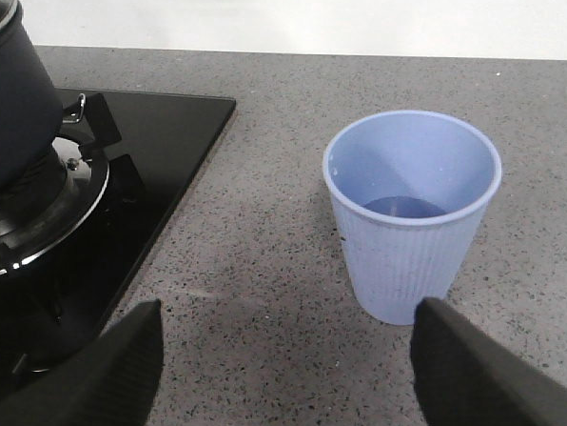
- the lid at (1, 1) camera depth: 12.4 inches.
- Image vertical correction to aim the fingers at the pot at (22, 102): Up.
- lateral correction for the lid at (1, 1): Left.
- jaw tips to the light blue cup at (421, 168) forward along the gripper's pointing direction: 6.0 inches.
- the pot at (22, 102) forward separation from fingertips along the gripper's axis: 8.5 inches.
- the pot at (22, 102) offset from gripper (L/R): 6.9 inches left.
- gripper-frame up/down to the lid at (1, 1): 3.5 inches up.
